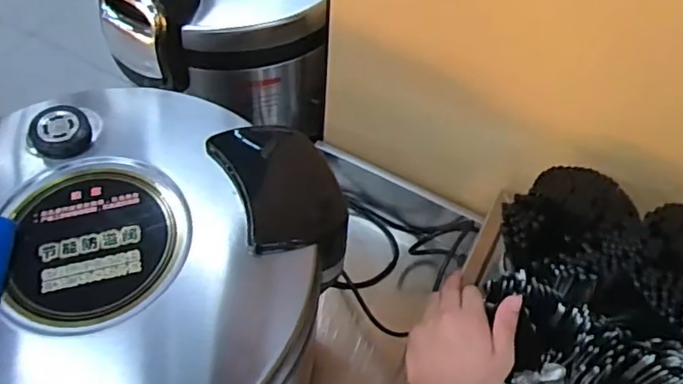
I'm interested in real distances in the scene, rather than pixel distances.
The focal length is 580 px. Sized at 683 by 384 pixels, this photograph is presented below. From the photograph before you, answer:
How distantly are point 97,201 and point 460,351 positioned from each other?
39.2cm

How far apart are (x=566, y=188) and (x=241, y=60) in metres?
0.486

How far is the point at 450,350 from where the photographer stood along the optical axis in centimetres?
58.4

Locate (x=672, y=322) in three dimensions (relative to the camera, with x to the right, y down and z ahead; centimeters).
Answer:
(31.4, 12.4, 56.2)

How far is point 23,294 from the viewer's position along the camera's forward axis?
0.496 metres

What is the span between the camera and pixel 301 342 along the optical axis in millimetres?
544

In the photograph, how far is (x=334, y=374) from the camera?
0.865 metres

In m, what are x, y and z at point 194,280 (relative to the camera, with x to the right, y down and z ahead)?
(-0.217, 0.131, 0.842)

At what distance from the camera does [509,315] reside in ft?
1.926

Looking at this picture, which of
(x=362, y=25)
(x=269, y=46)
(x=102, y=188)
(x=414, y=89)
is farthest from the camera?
(x=269, y=46)

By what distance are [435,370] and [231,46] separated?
1.687 feet

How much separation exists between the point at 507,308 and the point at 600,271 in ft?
0.318

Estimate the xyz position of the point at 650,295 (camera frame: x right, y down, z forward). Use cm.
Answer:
(29.7, 10.0, 56.9)

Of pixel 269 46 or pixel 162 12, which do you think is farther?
pixel 269 46

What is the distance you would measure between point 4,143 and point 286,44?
497 mm

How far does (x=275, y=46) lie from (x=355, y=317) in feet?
1.367

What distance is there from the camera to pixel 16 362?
2.027 feet

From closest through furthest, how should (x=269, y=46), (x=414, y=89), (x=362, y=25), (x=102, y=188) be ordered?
(x=102, y=188) → (x=362, y=25) → (x=414, y=89) → (x=269, y=46)

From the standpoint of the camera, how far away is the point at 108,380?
0.753 metres

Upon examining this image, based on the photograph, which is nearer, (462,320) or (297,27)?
(462,320)

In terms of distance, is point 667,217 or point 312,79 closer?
point 667,217

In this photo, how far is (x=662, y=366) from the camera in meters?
0.583

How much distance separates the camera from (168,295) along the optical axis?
807mm
